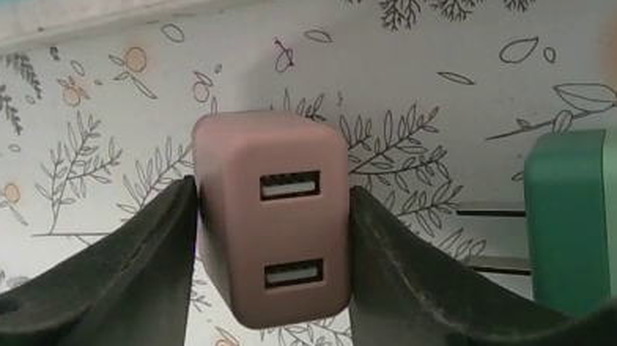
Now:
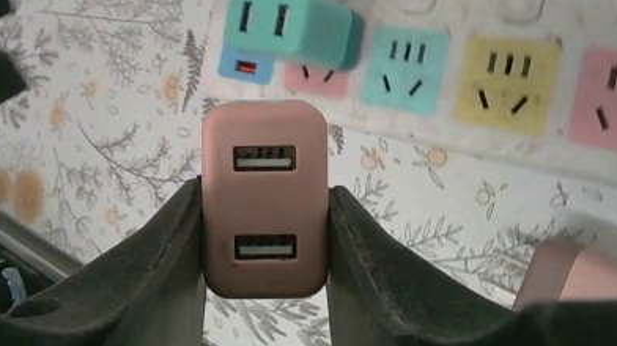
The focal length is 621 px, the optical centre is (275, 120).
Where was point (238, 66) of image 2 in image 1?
out of view
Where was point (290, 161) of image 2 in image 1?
moved
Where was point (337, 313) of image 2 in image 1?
on the gripper
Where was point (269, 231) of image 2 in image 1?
moved
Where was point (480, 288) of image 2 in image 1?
hidden
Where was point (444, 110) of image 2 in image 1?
out of view
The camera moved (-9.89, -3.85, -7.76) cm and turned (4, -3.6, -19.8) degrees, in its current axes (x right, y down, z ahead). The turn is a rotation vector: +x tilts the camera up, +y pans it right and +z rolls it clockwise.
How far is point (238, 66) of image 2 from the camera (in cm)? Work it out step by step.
Same point in image 1: out of view, so can't triangulate
Depth: about 31.0 cm
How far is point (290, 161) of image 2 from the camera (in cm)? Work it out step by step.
Same point in image 1: it moved, so can't triangulate
Depth: about 12.5 cm
